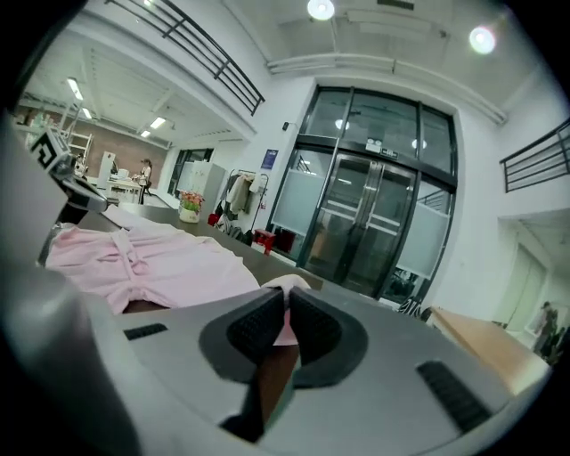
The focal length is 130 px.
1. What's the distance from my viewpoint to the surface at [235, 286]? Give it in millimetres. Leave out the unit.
345
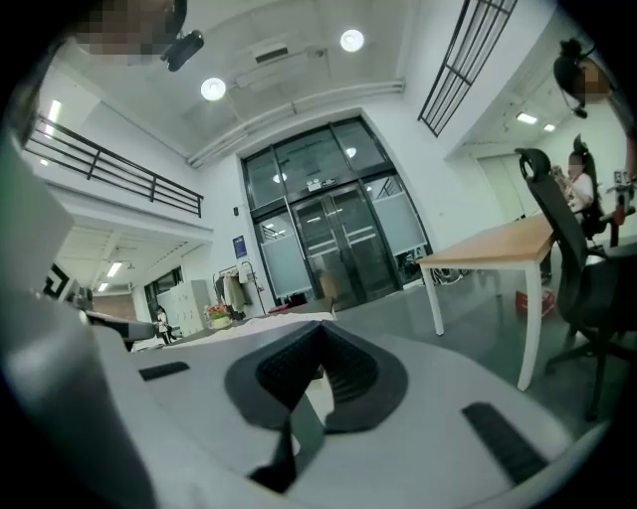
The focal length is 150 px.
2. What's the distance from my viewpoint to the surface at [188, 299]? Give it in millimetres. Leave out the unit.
2606
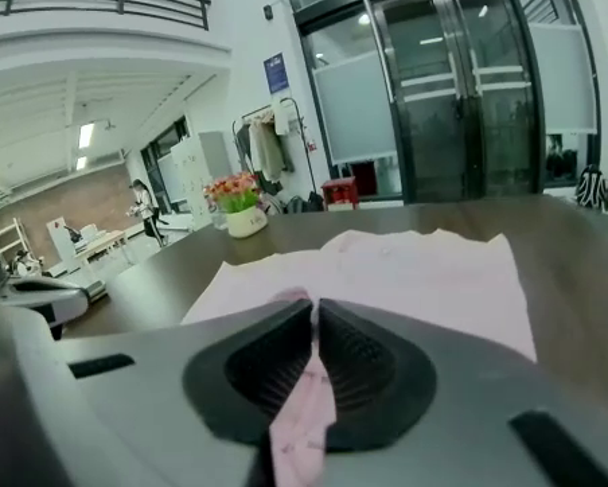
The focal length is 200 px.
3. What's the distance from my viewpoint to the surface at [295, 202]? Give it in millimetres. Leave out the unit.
2161
